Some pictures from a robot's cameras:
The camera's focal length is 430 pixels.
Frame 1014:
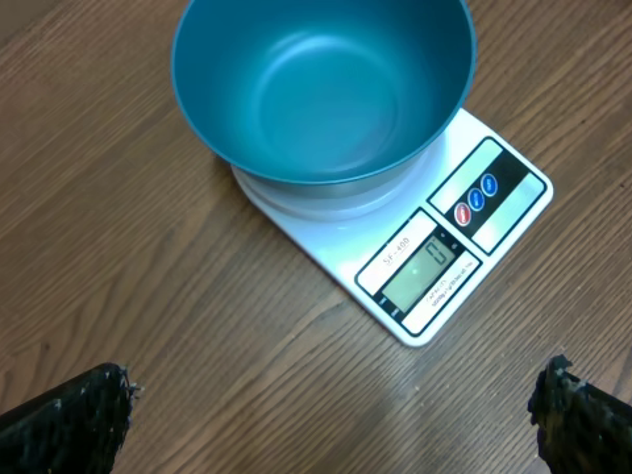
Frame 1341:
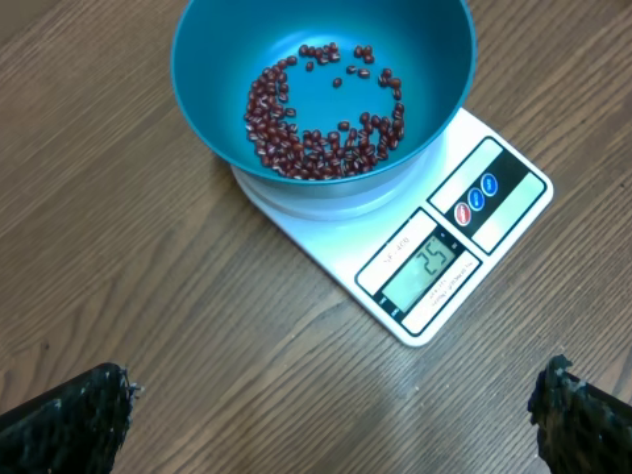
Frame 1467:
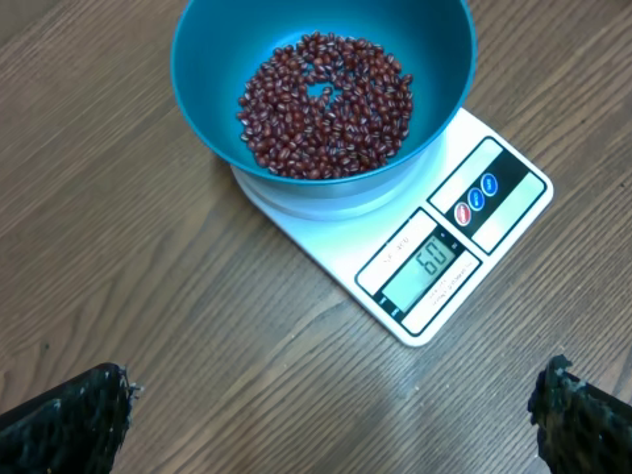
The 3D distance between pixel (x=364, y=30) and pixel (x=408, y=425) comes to 26.7cm.
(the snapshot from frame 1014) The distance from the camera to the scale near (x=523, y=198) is 28.3cm.
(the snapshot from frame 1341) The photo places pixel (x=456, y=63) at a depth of 24.2cm.
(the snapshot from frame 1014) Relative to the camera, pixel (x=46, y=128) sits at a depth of 36.2cm.
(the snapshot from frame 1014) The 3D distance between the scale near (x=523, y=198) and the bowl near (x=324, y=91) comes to 15.5cm.
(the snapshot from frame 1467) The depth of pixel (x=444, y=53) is 25.7cm.
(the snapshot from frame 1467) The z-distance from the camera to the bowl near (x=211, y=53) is 27.1cm.
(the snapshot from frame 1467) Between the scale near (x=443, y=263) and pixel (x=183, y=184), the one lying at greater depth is pixel (x=183, y=184).
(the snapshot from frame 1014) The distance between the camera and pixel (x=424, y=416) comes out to 26.5cm.
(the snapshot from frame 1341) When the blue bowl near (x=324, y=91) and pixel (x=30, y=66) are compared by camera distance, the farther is pixel (x=30, y=66).
